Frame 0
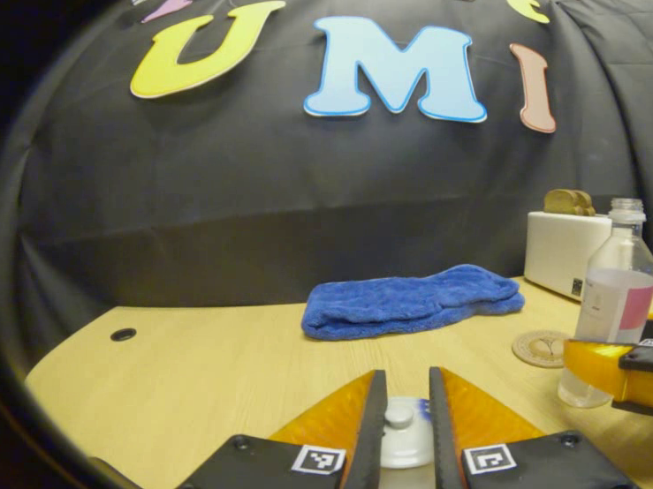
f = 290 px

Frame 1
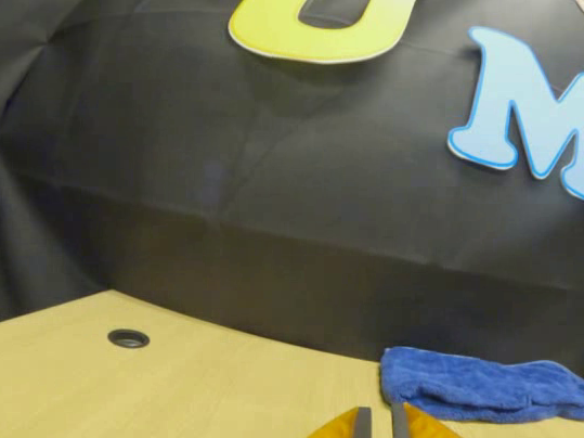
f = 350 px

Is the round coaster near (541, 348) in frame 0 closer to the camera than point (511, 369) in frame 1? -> yes
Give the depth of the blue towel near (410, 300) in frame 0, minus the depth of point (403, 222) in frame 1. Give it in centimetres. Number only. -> -7.8
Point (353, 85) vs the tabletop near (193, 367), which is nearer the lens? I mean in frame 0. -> tabletop near (193, 367)
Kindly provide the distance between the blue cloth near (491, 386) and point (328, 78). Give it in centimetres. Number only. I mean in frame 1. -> 59.3
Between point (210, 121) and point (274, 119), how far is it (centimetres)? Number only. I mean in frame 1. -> 11.0
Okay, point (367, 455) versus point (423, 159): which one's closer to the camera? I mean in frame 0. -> point (367, 455)
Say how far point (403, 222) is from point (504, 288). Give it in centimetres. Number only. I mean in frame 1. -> 21.0
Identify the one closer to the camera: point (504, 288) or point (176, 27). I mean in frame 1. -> point (504, 288)
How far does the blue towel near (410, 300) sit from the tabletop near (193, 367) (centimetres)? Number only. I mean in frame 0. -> 34.4
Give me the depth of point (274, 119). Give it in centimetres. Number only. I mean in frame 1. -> 54.3
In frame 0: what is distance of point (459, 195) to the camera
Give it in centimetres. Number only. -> 50.8
